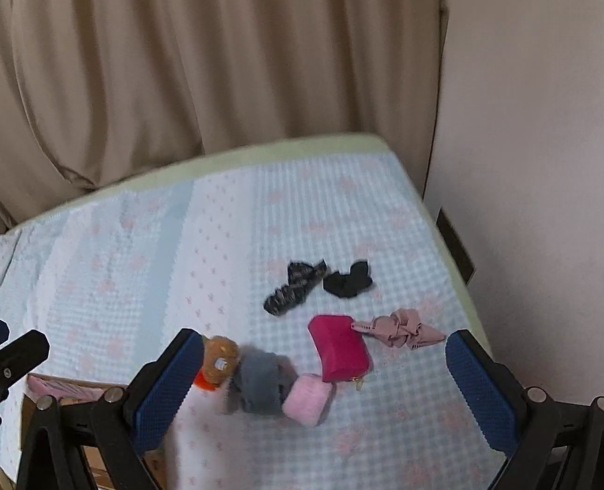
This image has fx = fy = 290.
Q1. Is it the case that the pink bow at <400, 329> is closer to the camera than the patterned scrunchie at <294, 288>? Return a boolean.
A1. true

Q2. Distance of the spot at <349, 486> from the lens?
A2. 27.7 centimetres

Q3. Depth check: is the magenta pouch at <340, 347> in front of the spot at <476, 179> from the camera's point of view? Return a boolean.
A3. true

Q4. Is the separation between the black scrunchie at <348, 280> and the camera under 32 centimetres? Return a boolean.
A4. false

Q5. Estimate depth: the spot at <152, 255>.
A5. 60.4 centimetres

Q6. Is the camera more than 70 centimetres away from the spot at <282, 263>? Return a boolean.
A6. false

